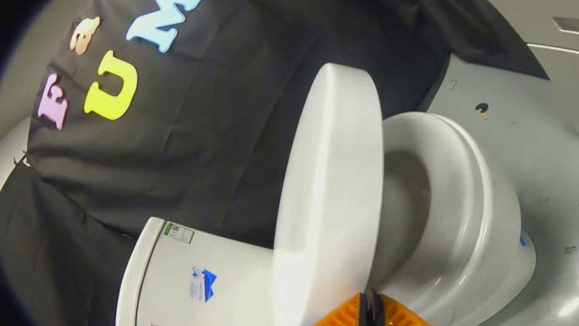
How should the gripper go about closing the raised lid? Hold it by its outer edge and lower it slowly so it doesn't slam down.
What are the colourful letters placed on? The colourful letters are on the black cloth.
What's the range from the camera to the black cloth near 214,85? 40.8 in.
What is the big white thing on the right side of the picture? It is a white toilet bowl.
